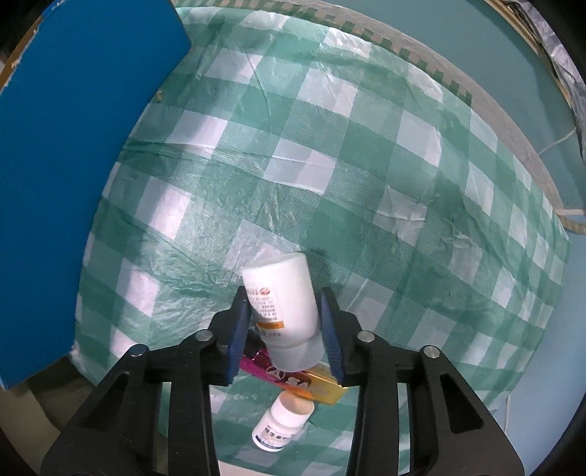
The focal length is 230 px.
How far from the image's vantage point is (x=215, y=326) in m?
0.084

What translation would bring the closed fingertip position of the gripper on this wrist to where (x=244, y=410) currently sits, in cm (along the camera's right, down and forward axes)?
(-3.0, 9.3, 0.0)

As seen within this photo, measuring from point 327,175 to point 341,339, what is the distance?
8.7 cm

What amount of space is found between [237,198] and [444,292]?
150mm

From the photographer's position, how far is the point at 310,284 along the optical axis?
0.106 m

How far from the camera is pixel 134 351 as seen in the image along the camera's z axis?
62 millimetres

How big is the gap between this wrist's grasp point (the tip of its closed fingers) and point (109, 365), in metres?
0.176

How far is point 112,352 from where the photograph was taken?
131 millimetres

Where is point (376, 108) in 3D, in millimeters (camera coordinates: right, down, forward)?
(61, -84, 121)

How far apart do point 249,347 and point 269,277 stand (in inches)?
2.08

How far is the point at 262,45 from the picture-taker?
0.120 m

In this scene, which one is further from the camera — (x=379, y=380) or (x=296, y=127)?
(x=296, y=127)

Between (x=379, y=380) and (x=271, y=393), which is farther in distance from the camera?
(x=271, y=393)

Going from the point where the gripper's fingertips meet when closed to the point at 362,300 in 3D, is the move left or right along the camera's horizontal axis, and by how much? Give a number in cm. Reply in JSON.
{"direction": "right", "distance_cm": 4.6}

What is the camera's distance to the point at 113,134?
11.0 centimetres

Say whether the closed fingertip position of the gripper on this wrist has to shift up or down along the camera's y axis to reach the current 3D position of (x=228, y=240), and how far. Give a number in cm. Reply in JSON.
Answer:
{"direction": "up", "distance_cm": 3.4}

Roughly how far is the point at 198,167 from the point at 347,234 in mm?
96

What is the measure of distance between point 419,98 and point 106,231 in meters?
0.248

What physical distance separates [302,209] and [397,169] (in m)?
0.065

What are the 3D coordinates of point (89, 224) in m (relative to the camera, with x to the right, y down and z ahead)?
(-0.148, -0.009, 0.125)

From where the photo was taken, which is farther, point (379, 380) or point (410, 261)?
point (410, 261)

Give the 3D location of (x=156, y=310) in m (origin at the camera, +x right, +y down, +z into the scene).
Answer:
(-0.085, 0.049, 0.129)

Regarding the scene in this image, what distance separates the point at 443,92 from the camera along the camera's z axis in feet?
0.385

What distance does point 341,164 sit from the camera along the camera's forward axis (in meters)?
0.124

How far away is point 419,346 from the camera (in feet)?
0.411
